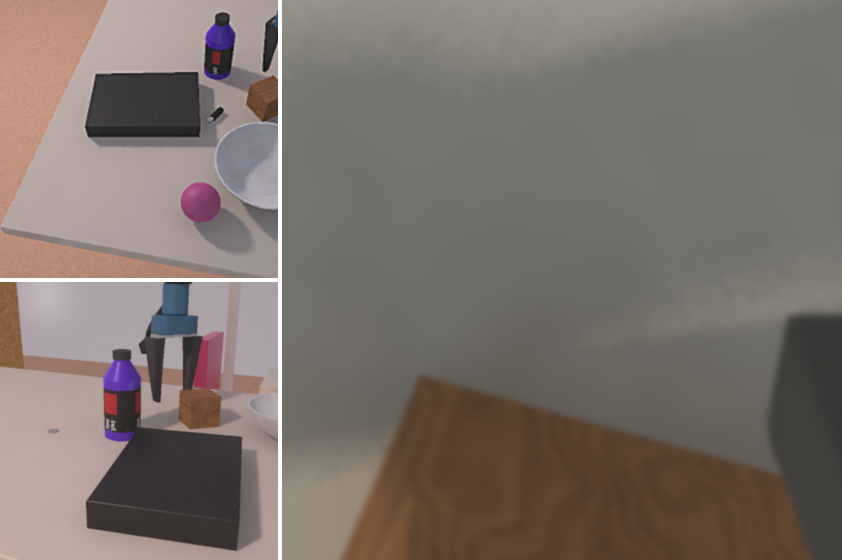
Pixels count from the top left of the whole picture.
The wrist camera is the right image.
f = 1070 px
estimated 3D distance, point (x=810, y=187) to point (x=823, y=210): 0.004m
which farther point (x=823, y=210) or point (x=317, y=475): Point (x=317, y=475)
depth reading for point (x=551, y=389): 0.152m
point (x=651, y=269) depth (from camera): 0.140m
